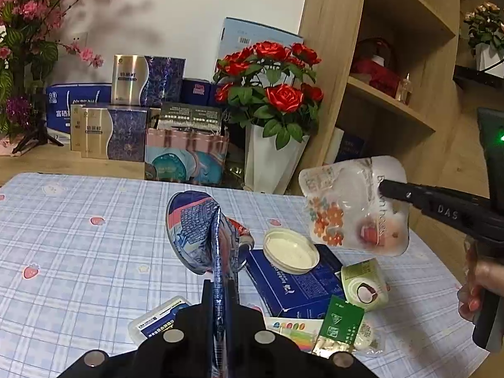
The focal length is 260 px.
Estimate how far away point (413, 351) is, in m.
0.28
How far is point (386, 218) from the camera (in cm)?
23.6
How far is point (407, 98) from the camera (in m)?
0.59
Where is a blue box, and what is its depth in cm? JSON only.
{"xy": [60, 97], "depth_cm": 69.5}
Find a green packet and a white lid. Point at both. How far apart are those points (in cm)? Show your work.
Green packet: at (342, 322), depth ≈ 28.2 cm
White lid: at (289, 251), depth ≈ 38.3 cm
Gap in the image plane ≈ 9.7 cm
Depth gap = 38.3 − 28.2 = 10.1 cm
Straight-line distance = √(gap in the image plane² + depth gap²) = √(9.7² + 10.1²) = 14.0 cm
